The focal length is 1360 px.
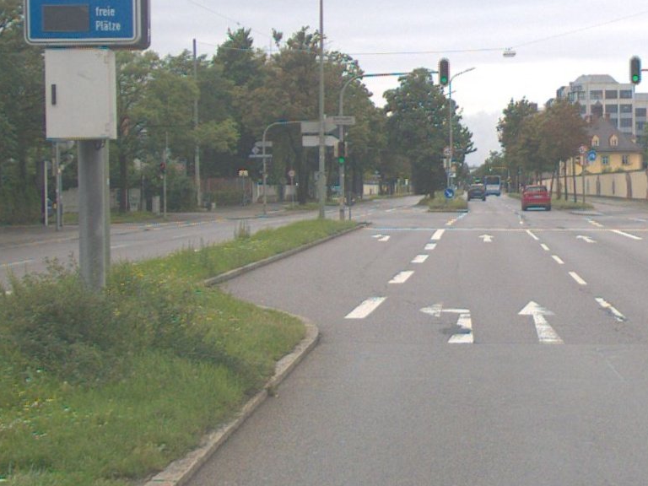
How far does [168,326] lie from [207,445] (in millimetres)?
2076

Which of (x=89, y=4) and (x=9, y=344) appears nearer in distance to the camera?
(x=9, y=344)

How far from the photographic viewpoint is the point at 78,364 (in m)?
9.22

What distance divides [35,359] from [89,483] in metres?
2.98

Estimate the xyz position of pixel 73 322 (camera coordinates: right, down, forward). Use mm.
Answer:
(-1721, 520, 9760)

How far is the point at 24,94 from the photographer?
60750 mm

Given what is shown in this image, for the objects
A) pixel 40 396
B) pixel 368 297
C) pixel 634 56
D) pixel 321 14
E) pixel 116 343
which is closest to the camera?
pixel 40 396

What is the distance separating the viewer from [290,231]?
3772cm

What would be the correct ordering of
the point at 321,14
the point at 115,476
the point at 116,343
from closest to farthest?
the point at 115,476
the point at 116,343
the point at 321,14

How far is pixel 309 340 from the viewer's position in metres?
13.2

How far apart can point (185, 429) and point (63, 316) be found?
2262 mm

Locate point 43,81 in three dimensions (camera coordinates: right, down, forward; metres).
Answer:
(-11.68, -6.50, 58.74)

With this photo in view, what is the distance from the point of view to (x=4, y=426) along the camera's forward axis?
25.5 feet

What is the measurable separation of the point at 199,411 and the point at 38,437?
117 centimetres

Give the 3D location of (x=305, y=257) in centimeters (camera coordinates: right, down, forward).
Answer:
(-39, 29, 2993)

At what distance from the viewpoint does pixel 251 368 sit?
9.86 metres

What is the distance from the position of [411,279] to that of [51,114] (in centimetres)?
3947

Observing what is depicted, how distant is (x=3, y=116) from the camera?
182 feet

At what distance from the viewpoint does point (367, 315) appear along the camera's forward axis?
16.5 meters

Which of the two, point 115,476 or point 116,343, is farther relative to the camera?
point 116,343

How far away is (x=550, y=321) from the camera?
50.6 ft

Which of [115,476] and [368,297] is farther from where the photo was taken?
[368,297]

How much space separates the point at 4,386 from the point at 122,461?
7.23 ft
